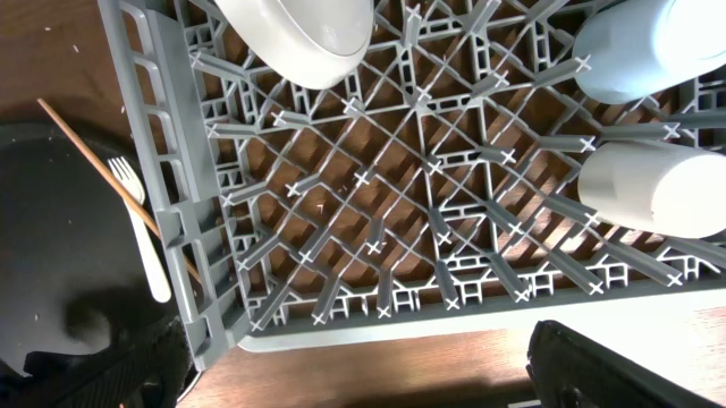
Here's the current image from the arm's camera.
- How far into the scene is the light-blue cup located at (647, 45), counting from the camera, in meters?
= 0.230
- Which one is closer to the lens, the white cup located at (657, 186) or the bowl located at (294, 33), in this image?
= bowl
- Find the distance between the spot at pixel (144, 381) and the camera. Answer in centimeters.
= 7.7
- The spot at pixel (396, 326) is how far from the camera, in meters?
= 0.359
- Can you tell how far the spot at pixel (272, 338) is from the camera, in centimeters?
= 37.6
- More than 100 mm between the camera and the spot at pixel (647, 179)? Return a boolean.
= true
